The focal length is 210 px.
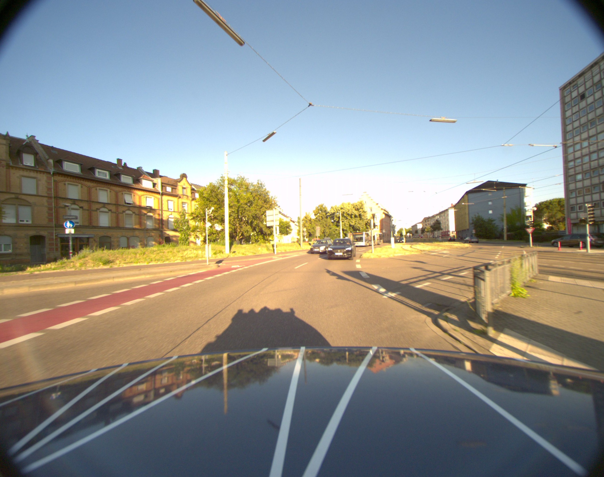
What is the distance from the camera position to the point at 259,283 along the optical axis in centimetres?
842

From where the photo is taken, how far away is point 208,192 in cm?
2947

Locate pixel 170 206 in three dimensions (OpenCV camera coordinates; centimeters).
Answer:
(-2493, -654, 3977)

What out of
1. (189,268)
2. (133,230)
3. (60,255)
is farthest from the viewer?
(133,230)

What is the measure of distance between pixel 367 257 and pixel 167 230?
37.3m

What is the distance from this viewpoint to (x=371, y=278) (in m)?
8.67

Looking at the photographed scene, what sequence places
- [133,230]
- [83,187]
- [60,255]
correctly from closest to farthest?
[60,255] < [83,187] < [133,230]

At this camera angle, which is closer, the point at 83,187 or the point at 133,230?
the point at 83,187

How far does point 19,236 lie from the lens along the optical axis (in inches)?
948

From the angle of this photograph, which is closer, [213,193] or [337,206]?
[213,193]

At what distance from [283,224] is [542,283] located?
47350mm

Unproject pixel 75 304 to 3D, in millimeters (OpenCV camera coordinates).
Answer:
(-6241, 1743, 5802)

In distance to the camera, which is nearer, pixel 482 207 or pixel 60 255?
pixel 60 255

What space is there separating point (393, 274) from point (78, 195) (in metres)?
39.8

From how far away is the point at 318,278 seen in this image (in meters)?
8.97

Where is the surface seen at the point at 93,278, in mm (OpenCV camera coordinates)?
(-9744, 1739, 9860)

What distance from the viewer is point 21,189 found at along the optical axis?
24300 millimetres

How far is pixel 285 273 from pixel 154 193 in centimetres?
3763

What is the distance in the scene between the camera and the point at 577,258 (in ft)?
44.4

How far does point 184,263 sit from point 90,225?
25.9 metres

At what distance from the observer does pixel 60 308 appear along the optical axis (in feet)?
18.3

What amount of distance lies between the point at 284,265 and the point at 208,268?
4700 millimetres

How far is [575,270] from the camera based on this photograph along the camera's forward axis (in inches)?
387
